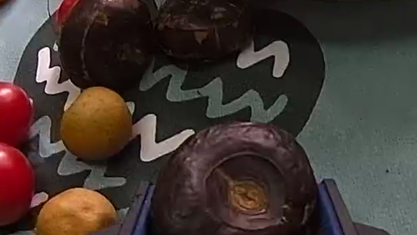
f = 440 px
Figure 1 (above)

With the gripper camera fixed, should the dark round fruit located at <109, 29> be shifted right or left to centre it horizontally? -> right
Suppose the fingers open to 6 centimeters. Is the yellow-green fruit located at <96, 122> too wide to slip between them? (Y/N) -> N.
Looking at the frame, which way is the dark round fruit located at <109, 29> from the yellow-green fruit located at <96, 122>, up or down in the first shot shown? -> up
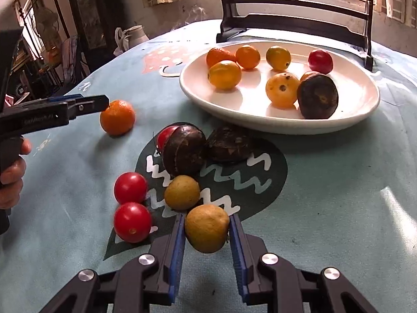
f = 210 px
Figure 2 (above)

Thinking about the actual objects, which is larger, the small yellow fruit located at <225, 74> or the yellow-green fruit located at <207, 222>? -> small yellow fruit
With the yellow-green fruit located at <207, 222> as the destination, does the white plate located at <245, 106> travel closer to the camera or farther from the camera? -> closer
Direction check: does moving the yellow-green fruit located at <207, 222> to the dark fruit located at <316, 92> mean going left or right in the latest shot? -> right
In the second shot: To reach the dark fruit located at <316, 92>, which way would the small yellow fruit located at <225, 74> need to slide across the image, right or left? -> right
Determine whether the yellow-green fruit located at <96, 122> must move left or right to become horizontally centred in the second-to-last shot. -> right
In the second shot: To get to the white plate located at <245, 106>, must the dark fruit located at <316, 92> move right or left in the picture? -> left
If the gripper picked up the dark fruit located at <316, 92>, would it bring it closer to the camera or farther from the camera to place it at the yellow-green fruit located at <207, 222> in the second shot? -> closer
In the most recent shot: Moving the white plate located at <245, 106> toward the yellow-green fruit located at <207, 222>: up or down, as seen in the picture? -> down
